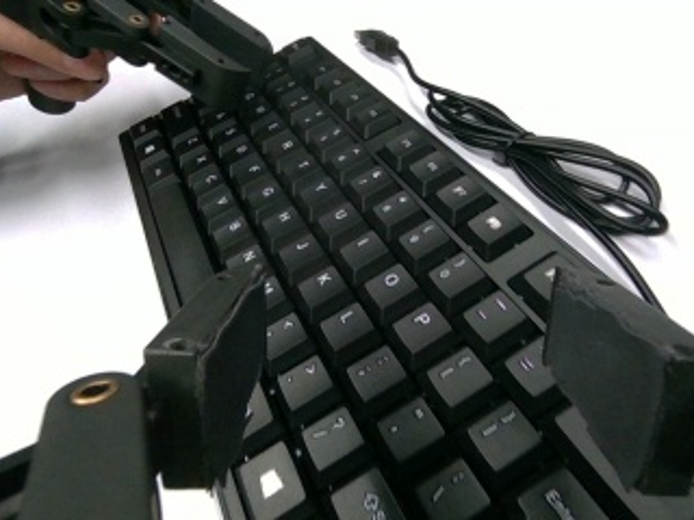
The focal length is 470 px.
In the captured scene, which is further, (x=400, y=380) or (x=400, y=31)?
(x=400, y=31)

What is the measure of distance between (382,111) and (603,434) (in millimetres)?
168

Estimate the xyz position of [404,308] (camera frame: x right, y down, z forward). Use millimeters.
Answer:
(18, 16, 150)

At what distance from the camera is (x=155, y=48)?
20.4 centimetres

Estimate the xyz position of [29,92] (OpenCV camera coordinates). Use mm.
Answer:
(-170, -90, 256)

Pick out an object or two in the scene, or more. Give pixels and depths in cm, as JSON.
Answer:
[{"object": "keys", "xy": [335, 217], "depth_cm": 17.9}]

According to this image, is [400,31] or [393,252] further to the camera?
[400,31]

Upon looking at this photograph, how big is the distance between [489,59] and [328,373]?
0.20 m

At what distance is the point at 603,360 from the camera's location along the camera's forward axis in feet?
0.25

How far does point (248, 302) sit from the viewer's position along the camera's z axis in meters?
0.08

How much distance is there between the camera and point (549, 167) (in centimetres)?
18.6

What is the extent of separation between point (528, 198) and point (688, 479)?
13.8 cm

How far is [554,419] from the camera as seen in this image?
11.5 centimetres

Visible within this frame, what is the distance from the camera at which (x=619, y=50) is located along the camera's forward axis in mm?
235

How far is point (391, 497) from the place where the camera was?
0.12 m

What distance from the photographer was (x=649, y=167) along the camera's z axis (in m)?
0.18

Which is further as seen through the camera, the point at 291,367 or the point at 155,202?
the point at 155,202

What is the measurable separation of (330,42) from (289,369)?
0.809 ft
